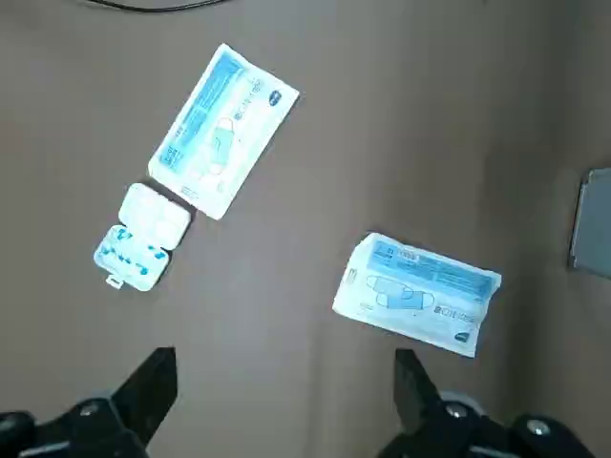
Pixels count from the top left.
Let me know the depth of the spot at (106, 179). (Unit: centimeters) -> I'd estimate 61.8 cm.
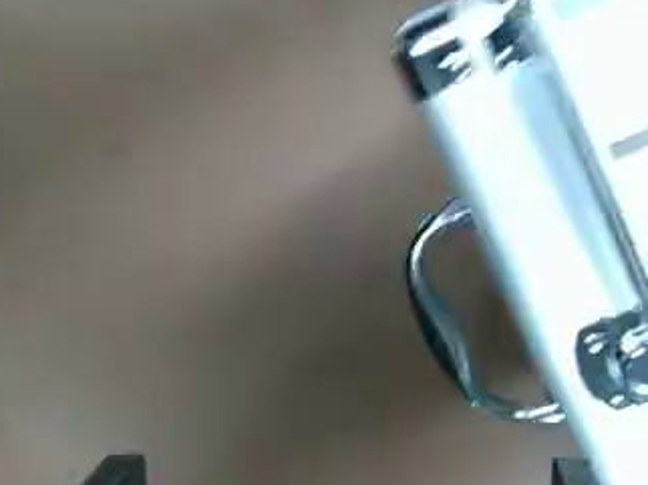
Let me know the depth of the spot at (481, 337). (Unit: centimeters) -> I'd estimate 53.2 cm.
